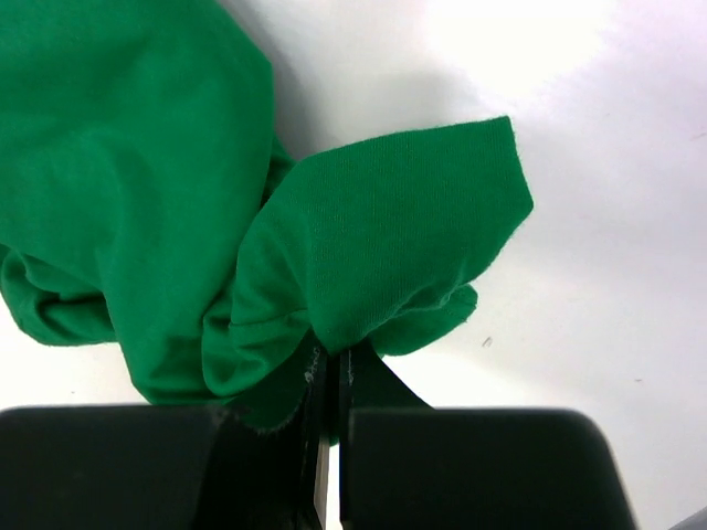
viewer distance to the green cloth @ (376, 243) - 11 cm
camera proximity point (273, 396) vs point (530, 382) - point (273, 396)
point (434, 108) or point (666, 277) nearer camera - point (434, 108)
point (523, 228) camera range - 18 cm
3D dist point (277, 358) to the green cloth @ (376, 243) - 6 cm
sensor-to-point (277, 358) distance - 14 cm
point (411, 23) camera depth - 15 cm
